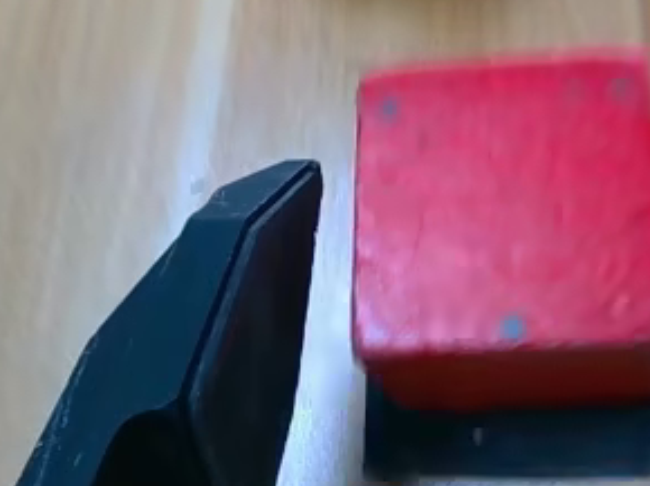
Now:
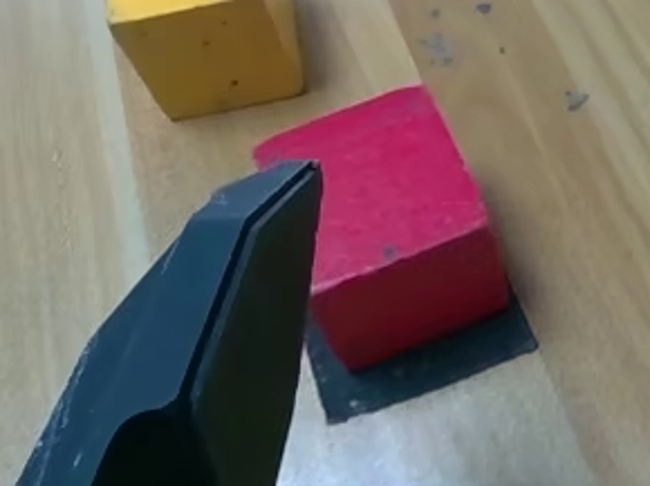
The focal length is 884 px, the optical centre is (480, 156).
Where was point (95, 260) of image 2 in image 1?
[148, 126]
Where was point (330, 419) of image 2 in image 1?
[368, 468]
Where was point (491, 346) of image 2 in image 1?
[621, 454]
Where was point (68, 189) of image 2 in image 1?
[146, 16]
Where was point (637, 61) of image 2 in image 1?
out of view
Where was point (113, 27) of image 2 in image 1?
out of view
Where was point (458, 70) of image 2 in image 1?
out of view
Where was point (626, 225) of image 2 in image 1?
out of view
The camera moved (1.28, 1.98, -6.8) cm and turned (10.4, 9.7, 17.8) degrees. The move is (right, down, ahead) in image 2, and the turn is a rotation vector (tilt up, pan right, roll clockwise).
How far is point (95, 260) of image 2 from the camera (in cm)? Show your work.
Same point in image 1: (148, 126)
Lens distortion: small
Corrected for the turn = (148, 126) rotated by (-10.4, -9.7, -17.8) degrees = (-10, 429)
Parallax in y = 429 − 260 = 169 px
Pixels from centre = 429 − 156 = 273 px
Depth = (focal length × move down − pixels from centre × move ahead) / parallax = (884 × 1.98 − 273 × (-6.8)) / 169 = (1750.32 − (-1856.4)) / 169 = 3606.72 / 169 = 21.3 cm
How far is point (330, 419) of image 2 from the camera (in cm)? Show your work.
Same point in image 1: (368, 468)
Lens distortion: small
Corrected for the turn = (368, 468) rotated by (-10.4, -9.7, -17.8) degrees = (337, 720)
Parallax in y = 720 − 419 = 301 px
Pixels from centre = 720 − 156 = 564 px
Depth = (focal length × move down − pixels from centre × move ahead) / parallax = (884 × 1.98 − 564 × (-6.8)) / 301 = (1750.32 − (-3835.2)) / 301 = 5585.52 / 301 = 18.6 cm
